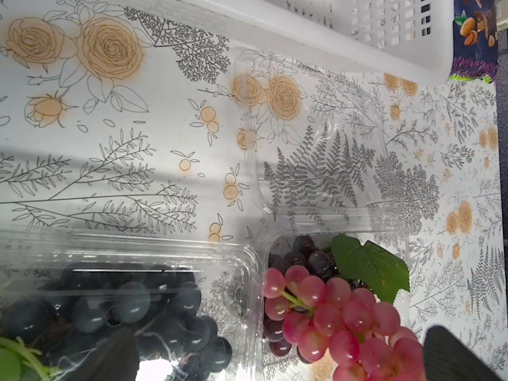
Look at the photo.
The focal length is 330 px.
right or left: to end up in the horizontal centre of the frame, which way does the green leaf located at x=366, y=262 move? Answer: left
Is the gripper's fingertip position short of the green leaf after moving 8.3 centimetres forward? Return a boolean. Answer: True
